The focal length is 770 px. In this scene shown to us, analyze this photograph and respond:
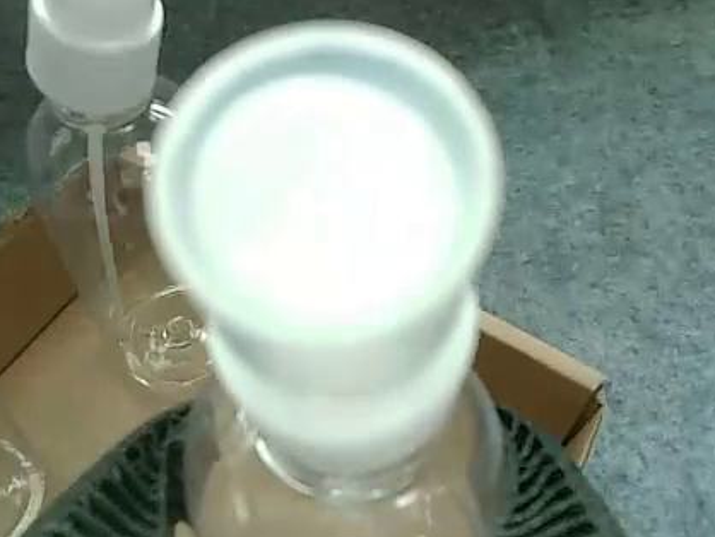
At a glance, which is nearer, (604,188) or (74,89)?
(74,89)

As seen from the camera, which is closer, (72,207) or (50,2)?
(50,2)

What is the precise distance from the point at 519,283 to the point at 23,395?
0.508ft

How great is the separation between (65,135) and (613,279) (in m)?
0.18

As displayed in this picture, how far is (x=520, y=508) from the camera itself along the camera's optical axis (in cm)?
10.2

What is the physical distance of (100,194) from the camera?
6.21 inches

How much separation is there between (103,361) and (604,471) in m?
0.15

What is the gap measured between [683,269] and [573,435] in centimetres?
9.5

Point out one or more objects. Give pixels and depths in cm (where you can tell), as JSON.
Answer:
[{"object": "cardboard box", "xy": [546, 363], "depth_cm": 18.7}, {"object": "capped bottle", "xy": [324, 375]}]

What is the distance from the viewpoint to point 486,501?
0.333 feet

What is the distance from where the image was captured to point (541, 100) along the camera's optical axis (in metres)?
0.30

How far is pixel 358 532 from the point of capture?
0.319 ft

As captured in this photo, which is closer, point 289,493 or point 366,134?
point 366,134

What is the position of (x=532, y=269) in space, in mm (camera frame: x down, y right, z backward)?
(0, 57, -254)

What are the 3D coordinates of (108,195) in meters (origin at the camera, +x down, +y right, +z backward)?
(-0.015, -0.052, -0.159)

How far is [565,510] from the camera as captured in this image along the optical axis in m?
0.10

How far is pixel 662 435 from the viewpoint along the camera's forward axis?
222mm

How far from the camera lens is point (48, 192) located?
0.518ft
